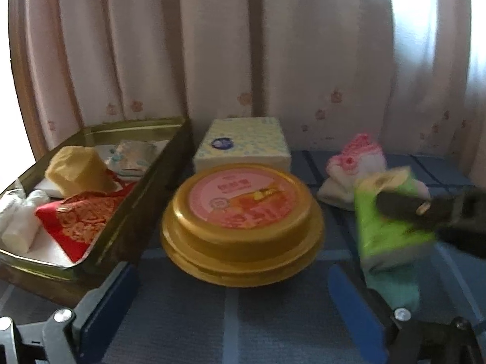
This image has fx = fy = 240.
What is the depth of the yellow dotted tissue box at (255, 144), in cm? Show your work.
Physical size ≈ 9.0 cm
Endpoints: (199, 144), (287, 144)
Size in the image = 287 - 199 = 88 px
Depth = focal length × physical size / size in the image = 240 × 9.0 / 88 = 24.5 cm
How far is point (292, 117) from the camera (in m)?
0.332
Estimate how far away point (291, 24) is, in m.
0.246
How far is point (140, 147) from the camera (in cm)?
28.6
